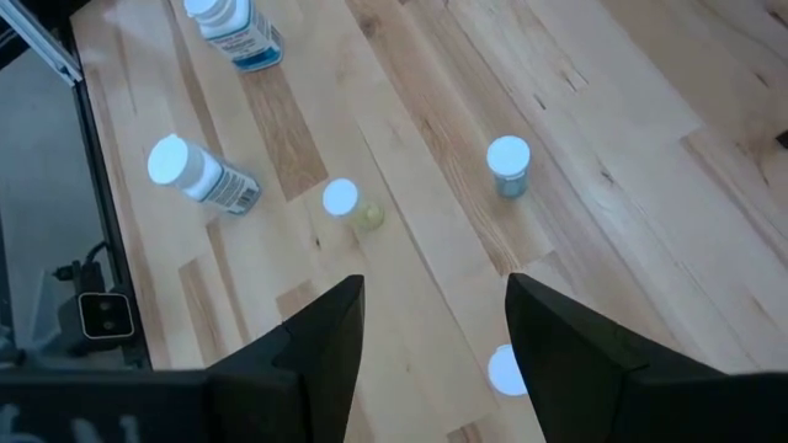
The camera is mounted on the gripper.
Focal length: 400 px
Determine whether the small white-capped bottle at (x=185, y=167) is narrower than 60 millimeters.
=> Yes.
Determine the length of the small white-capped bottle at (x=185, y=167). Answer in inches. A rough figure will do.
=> It's about 4 inches long.
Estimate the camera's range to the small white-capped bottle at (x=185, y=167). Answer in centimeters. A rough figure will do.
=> Close to 30 centimeters.
